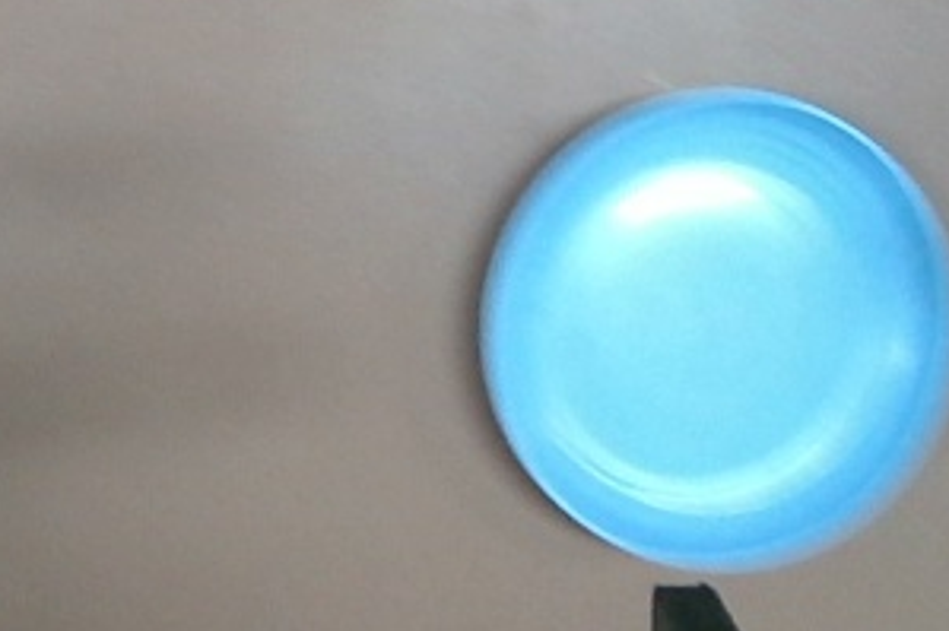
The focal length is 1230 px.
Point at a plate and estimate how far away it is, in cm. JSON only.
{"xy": [722, 321], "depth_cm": 52.4}
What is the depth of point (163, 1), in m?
0.50
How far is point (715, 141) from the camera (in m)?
0.52
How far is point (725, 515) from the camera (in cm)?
52.1
